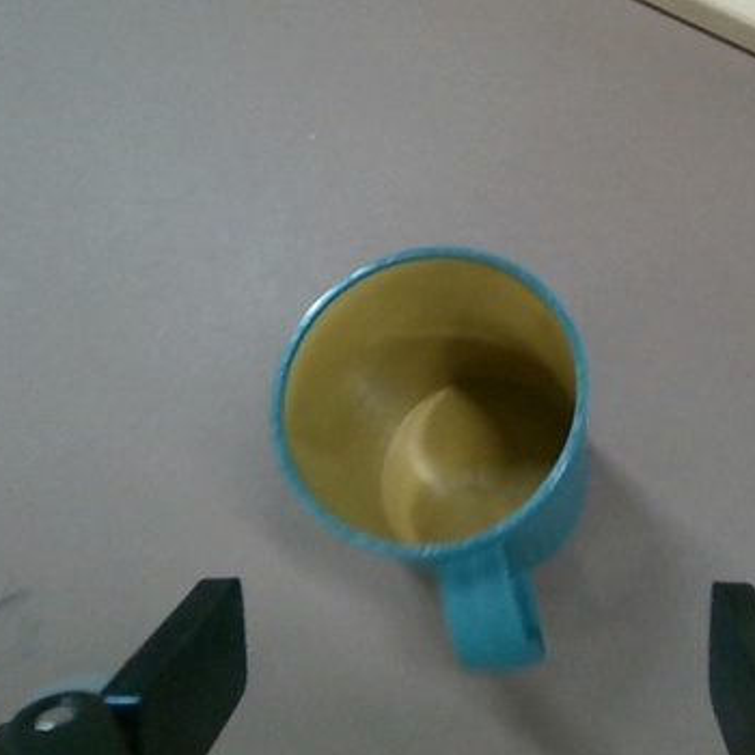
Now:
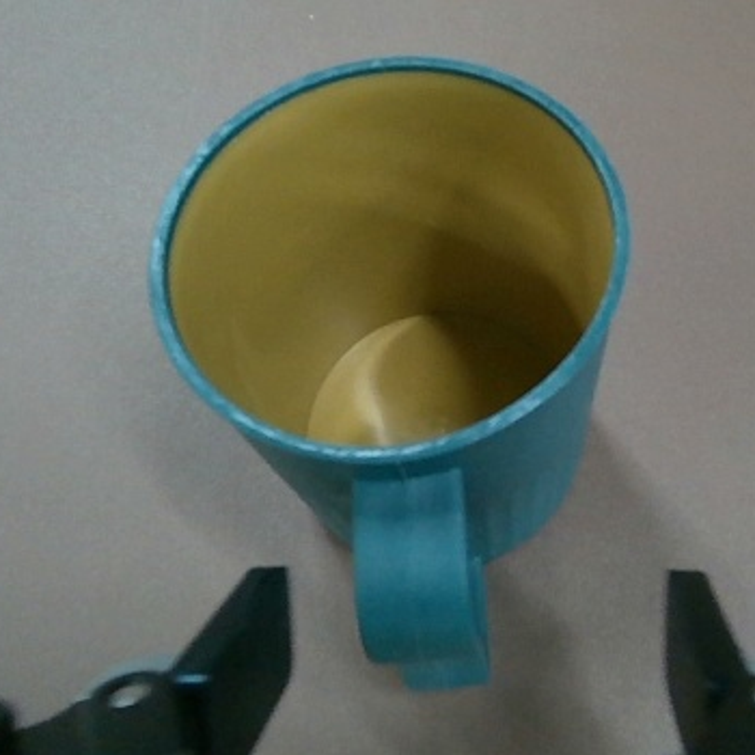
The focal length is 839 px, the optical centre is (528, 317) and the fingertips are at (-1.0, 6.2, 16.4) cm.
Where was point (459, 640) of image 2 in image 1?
[522, 654]
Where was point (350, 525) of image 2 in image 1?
[434, 583]
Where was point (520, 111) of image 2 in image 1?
[496, 274]
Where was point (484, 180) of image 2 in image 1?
[478, 309]
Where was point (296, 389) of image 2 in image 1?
[367, 468]
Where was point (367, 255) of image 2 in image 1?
[402, 364]
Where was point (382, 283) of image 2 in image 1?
[416, 378]
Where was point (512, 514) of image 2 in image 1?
[541, 544]
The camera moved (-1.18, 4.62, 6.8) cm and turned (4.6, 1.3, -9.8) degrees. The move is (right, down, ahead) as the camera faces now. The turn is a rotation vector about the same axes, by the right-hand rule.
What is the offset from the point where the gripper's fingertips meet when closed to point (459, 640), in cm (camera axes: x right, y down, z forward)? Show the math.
Match in image 1: (522, 654)
Lens distortion: small
With the camera's turn undone = (522, 654) rotated by (-4.6, -1.3, 9.8) degrees = (437, 727)
Disparity in y = 727 - 640 = 87 px
Pixels from centre = 727 - 317 = 410 px
Depth = (focal length * move down - pixels from centre * move ahead) / disparity = (839 * 4.62 - 410 * 6.8) / 87 = (3876.18 - 2788) / 87 = 1088.18 / 87 = 12.5 cm
Right of the camera = (x - centre x) * depth / focal length = (459 - 528) * 12.5 / 839 = -1.0 cm
Down from the camera = (y - centre y) * depth / focal length = (640 - 317) * 12.5 / 839 = 4.8 cm
Offset = (right, down, depth) - fingertips = (-1.0, 4.8, 12.5) - (-1.0, 6.2, 16.4) = (0.0, -1.4, -3.9) cm
Between the fingers? maybe
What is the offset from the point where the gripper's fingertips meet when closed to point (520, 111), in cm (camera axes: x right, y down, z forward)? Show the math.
Match in image 1: (496, 274)
Lens distortion: small
With the camera's turn undone = (496, 274) rotated by (-4.6, -1.3, 9.8) degrees = (479, 335)
Disparity in y = 335 - 111 = 224 px
Pixels from centre = 335 - 317 = 18 px
Depth = (focal length * move down - pixels from centre * move ahead) / disparity = (839 * 4.62 - 18 * 6.8) / 224 = (3876.18 - 122.4) / 224 = 3753.78 / 224 = 16.8 cm
Right of the camera = (x - centre x) * depth / focal length = (520 - 528) * 16.8 / 839 = -0.2 cm
Down from the camera = (y - centre y) * depth / focal length = (111 - 317) * 16.8 / 839 = -4.1 cm
Offset = (right, down, depth) - fingertips = (-0.2, -4.1, 16.8) - (-1.0, 6.2, 16.4) = (0.8, -10.3, 0.4) cm
Between the fingers? no
